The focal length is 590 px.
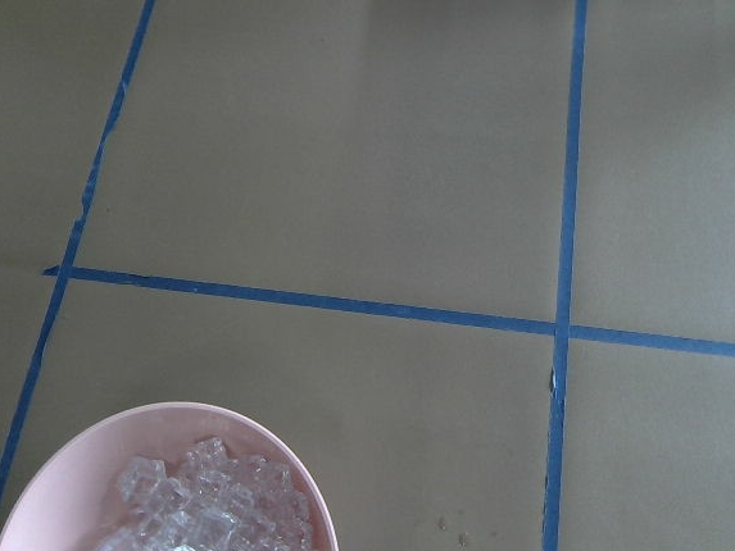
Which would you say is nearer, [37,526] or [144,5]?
[37,526]

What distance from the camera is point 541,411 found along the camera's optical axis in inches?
16.96

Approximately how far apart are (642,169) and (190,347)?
39.1 cm

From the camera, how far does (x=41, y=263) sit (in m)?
0.502

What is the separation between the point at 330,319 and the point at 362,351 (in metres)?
0.036

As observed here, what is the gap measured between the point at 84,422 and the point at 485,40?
0.461 metres

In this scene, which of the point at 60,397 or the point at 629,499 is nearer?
the point at 629,499

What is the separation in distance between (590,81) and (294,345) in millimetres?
337

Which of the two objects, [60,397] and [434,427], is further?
[60,397]

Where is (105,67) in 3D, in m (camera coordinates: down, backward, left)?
(-0.193, -0.556, 0.242)

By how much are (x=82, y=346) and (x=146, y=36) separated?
0.294 meters

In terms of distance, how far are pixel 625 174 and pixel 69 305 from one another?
1.524 ft

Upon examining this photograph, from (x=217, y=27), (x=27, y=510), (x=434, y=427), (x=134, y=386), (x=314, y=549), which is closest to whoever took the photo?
(x=27, y=510)

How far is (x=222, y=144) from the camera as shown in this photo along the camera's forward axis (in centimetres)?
52.1

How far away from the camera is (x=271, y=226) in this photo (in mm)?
494

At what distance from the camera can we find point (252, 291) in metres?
0.478

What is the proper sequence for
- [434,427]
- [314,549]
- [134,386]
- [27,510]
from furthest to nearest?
[134,386]
[434,427]
[314,549]
[27,510]

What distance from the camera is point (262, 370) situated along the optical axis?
0.459 meters

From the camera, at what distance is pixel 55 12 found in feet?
1.907

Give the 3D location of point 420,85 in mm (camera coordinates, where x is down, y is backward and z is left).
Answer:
(-168, -520, -46)

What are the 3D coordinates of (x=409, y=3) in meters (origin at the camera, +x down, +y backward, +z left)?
(-0.252, -0.547, -0.039)

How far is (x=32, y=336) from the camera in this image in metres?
0.484

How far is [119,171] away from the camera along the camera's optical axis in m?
0.522
